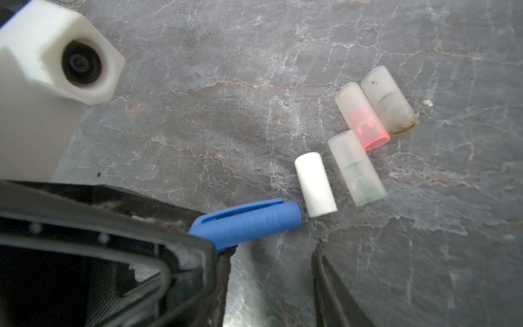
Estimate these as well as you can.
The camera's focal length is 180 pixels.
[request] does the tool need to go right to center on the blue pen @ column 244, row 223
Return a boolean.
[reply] false
